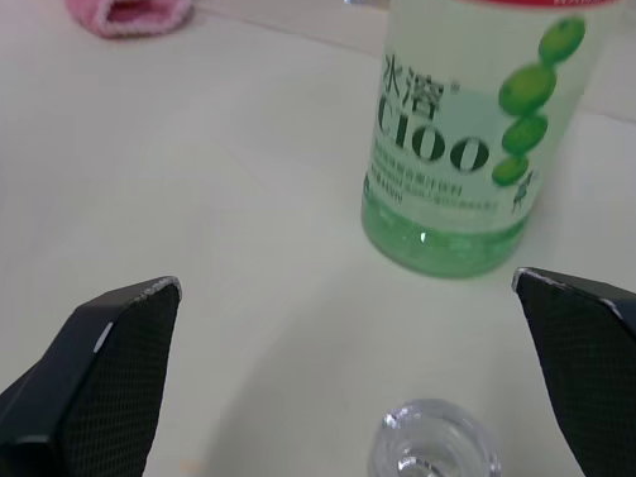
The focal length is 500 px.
Say the depth of the spot at (476,185). (in inches) 6.0 inches
Of the spot at (368,191) and the spot at (300,425), which is a longer way from the camera? the spot at (368,191)
Camera-to-spot at (462,257) range in inches? 6.8 inches
Say which is more distant from the camera: the spot at (390,299) or the spot at (323,467). the spot at (390,299)
How far is the spot at (474,200) from me, looking through this camera in inches? 6.2 inches
